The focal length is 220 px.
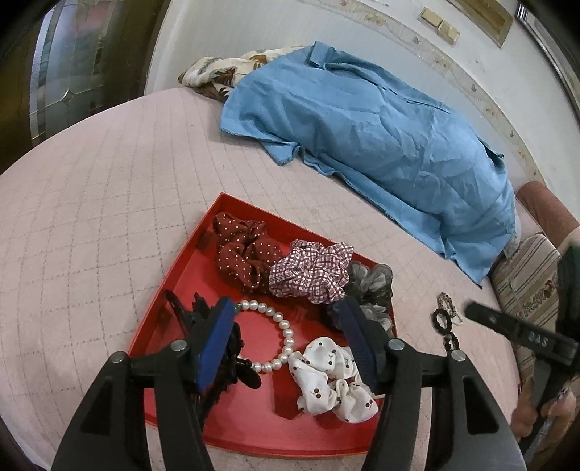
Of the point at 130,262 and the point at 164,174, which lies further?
the point at 164,174

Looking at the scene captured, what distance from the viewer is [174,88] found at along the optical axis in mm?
501

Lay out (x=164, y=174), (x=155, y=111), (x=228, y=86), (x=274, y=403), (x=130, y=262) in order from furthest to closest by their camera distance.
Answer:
(x=228, y=86) → (x=155, y=111) → (x=164, y=174) → (x=130, y=262) → (x=274, y=403)

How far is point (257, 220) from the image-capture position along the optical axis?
261mm

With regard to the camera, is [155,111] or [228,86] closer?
[155,111]

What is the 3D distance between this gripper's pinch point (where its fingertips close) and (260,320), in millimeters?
78

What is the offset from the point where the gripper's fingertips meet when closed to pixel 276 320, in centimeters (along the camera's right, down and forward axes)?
(-1.1, 3.8, 6.8)

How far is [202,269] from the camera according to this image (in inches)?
8.00

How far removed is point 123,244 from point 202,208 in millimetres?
111

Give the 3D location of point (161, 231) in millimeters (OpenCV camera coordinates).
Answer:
(-138, -12, 214)

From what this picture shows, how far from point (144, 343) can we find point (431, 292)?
1.523ft

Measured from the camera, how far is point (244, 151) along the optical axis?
1.340ft

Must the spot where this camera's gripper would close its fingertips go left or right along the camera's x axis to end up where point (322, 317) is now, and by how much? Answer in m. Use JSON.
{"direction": "right", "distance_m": 0.037}

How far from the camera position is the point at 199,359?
7.4cm

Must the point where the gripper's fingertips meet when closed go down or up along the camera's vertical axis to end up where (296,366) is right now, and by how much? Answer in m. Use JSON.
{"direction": "down", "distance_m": 0.062}

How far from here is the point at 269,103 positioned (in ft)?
1.467

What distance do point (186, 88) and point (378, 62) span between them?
0.677 metres

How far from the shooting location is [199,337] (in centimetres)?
8.6

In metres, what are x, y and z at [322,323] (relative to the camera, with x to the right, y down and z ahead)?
(0.035, 0.085, 0.221)

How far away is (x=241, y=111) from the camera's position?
44.7cm

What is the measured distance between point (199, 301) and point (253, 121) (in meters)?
0.447

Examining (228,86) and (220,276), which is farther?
(228,86)

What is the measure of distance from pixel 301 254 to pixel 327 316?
0.250 feet

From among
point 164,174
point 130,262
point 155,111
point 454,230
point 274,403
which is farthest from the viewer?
point 454,230

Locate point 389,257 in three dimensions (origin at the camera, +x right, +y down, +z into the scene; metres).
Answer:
(0.185, 0.028, 0.379)

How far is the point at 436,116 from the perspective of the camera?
1.654 ft

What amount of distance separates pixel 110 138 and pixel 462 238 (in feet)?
3.115
